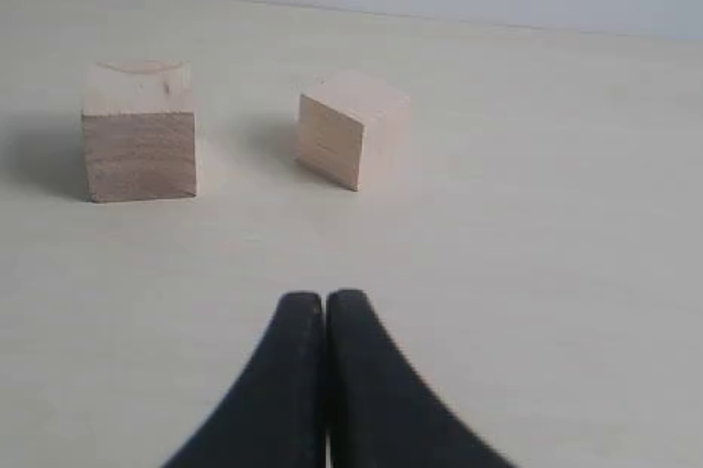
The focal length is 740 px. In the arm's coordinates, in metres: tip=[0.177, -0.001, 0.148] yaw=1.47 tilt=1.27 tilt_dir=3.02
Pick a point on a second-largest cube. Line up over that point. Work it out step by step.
Second-largest cube: at (141, 130)
Where the gripper would land: below the picture
Error right in the picture: about -0.079 m
Error up in the picture: about 0.249 m
Picture right, in the arm's axes = (cos(yaw), sin(yaw)) = (cos(1.47), sin(1.47)) = (0.101, 0.995)
Picture up, in the arm's axes = (-sin(yaw), cos(yaw)) = (-0.995, 0.101)
Move = error right * picture right + error up * picture up = -0.079 * (0.101, 0.995) + 0.249 * (-0.995, 0.101) = (-0.256, -0.053) m
Target = tip + move = (0.177, -0.001) + (-0.256, -0.053) = (-0.079, -0.054) m
Distance to move = sqrt((-0.256)^2 + (-0.053)^2) = 0.261 m
Lined up to begin with (within 0.02 m)? 0.261 >= 0.02, so no
